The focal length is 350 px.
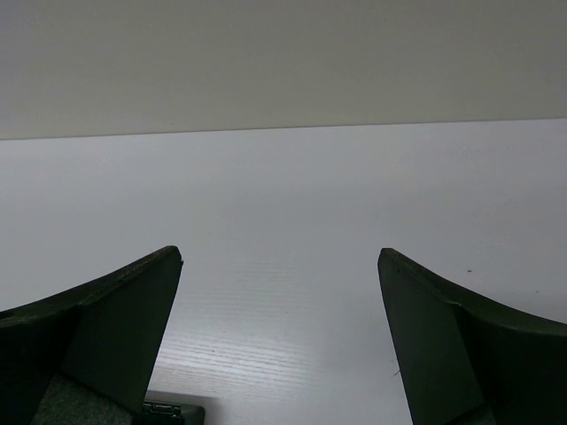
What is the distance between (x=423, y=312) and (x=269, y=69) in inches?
12.77

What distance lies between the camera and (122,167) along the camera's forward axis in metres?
0.493

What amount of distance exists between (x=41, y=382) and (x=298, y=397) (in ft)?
1.084

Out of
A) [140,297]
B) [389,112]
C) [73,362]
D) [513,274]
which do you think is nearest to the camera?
[73,362]

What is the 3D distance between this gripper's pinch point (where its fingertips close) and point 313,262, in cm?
25.7

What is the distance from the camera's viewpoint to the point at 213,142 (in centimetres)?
48.1

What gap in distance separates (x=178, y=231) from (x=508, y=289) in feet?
1.253

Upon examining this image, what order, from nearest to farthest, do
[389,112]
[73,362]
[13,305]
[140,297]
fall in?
[73,362], [140,297], [389,112], [13,305]

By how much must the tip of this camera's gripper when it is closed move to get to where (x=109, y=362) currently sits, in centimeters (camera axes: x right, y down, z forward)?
(-4.3, 2.2, -5.7)

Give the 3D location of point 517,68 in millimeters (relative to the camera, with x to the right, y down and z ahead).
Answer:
(223, -139, 338)

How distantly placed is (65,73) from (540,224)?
555 mm

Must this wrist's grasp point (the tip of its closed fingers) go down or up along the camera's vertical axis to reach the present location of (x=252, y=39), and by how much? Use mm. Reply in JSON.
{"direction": "up", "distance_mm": 181}

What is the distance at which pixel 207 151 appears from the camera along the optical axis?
0.478 metres

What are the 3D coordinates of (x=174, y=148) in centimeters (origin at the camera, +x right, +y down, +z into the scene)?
(-16.5, -8.7, 48.9)

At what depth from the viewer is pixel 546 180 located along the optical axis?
0.387 m

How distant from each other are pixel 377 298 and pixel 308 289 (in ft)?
0.249

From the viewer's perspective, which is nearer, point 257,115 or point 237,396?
point 237,396

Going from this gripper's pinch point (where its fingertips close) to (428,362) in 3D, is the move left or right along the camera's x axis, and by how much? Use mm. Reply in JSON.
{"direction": "right", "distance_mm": 43}

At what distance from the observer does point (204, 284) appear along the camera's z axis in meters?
0.414

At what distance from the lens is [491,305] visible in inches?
3.34

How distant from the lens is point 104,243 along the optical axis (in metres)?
0.457

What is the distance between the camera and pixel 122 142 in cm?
50.9

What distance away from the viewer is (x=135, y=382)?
108mm

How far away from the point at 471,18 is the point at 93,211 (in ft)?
1.618

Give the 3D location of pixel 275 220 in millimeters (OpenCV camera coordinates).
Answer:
(-20, 13, 426)

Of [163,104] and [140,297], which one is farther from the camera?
[163,104]

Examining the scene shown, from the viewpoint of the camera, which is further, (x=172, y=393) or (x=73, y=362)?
(x=172, y=393)
